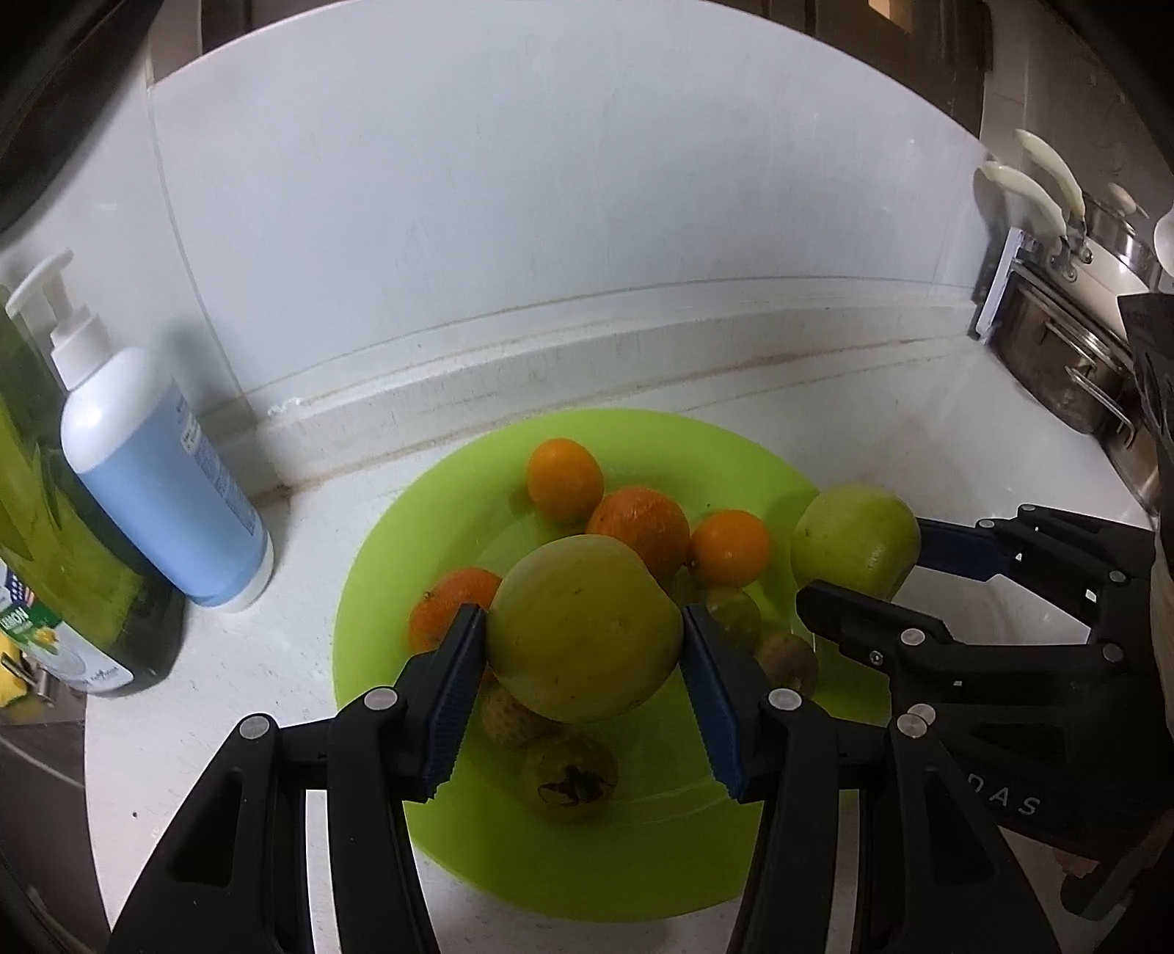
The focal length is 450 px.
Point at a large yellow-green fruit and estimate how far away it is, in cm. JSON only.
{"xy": [585, 634], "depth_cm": 9.4}
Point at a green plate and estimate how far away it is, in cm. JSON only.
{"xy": [670, 849], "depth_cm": 10.7}
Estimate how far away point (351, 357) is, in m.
0.206
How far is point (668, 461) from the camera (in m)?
0.214
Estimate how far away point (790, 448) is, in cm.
24.2
